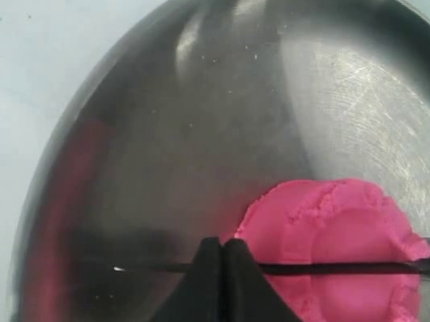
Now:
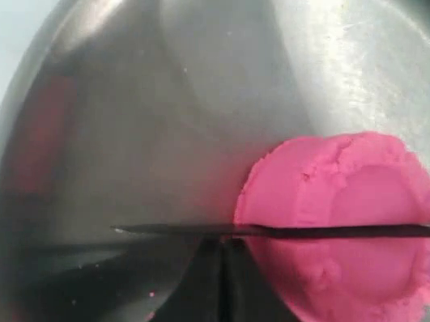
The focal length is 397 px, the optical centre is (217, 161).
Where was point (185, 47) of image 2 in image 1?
[194, 101]
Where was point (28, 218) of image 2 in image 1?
[59, 248]
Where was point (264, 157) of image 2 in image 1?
[259, 199]
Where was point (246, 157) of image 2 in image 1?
[246, 196]
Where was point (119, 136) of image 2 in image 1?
[136, 178]
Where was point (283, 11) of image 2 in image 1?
[281, 70]
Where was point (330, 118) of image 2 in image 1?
[323, 162]
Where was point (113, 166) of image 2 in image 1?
[131, 203]
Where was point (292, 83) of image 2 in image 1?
[288, 132]
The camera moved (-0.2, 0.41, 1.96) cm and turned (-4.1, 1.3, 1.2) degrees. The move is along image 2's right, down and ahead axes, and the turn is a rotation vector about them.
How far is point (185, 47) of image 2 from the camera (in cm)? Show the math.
Same point in image 1: (194, 101)
Lens distortion: small
Without the rotation = (194, 101) rotated by (4.1, -1.3, -1.2) degrees = (183, 72)
Parallax in y = 72 − 47 = 25 px
Pixels from centre = 72 − 161 = -89 px
Depth = (focal length × move down − pixels from centre × move ahead) / parallax = (397 × 0.41 − (-89) × 1.96) / 25 = (162.77 − (-174.44)) / 25 = 337.21 / 25 = 13.5 cm
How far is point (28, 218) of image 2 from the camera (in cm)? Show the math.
Same point in image 1: (59, 248)
Lens distortion: small
Without the rotation = (59, 248) rotated by (4.1, -1.3, -1.2) degrees = (52, 223)
Parallax in x = 52 − 28 = 24 px
Pixels from centre = 52 − 217 = -165 px
Depth = (focal length × move right − pixels from centre × move ahead) / parallax = (397 × (-0.2) − (-165) × 1.96) / 24 = (-79.4 − (-323.4)) / 24 = 244 / 24 = 10.2 cm
